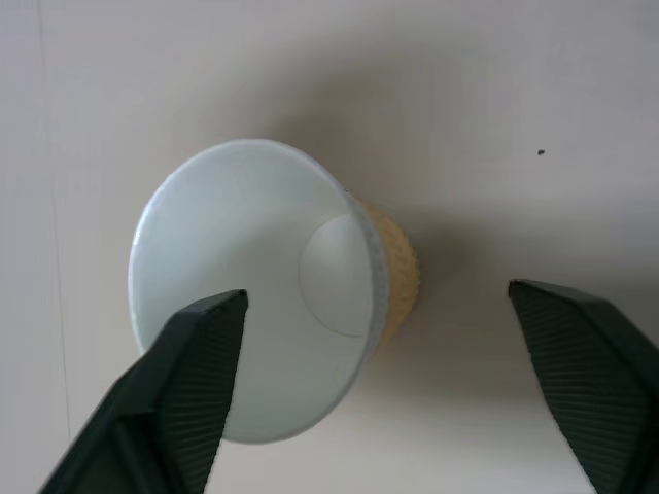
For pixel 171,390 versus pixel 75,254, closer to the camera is pixel 171,390.
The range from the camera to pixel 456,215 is 15.8 cm.
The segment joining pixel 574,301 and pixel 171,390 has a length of 7.3 cm.
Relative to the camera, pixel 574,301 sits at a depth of 7.7 cm.
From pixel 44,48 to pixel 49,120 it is 4.7 cm.
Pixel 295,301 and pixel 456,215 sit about 7.4 cm from each other.
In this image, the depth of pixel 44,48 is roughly 26.8 cm.
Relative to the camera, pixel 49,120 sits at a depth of 27.3 cm.
